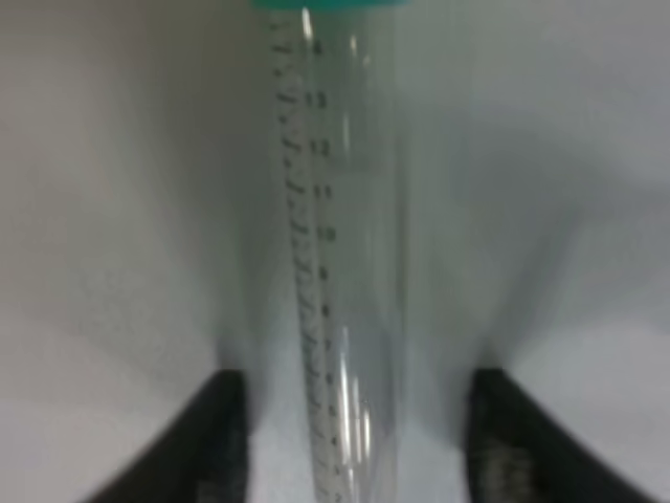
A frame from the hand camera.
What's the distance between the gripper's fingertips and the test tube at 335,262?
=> 30 millimeters
